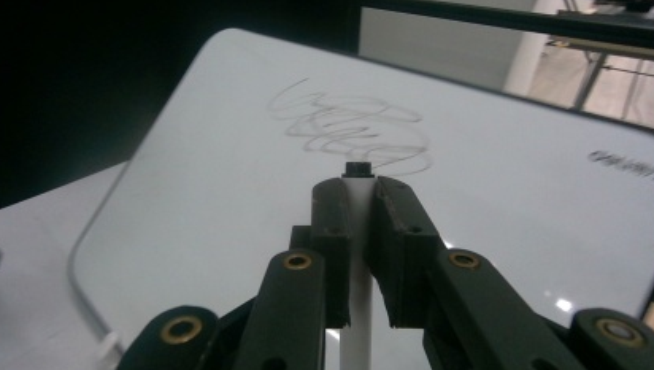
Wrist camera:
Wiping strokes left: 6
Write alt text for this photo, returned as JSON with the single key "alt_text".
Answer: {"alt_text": "A black robotic gripper holding a white stick with a dark tip over a scribbled whiteboard"}
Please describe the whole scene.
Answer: A black gripper holds a white, pen-like stick with a dark tip in front of a white board with rounded corners. The board has a loose scribble near the middle and another dark mark toward the right edge. The area at the upper left is very dark, while part of a lighter room shows at the upper right.
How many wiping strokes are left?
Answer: 6 strokes
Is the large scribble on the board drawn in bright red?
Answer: No, it's a greyish dark scribble.
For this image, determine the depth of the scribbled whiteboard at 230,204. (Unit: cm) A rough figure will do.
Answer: Roughly 28 cm
